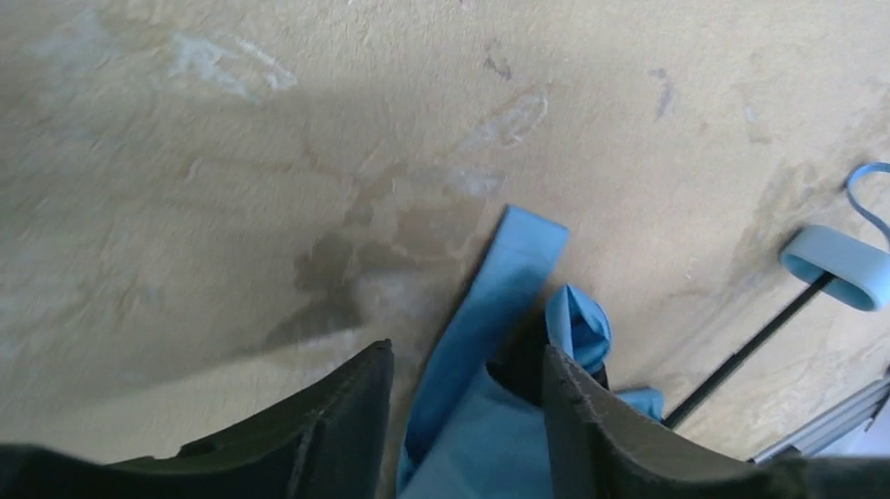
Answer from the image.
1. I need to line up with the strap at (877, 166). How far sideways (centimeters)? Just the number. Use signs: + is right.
+23.5
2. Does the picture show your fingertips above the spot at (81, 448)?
yes
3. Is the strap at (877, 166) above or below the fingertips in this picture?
above
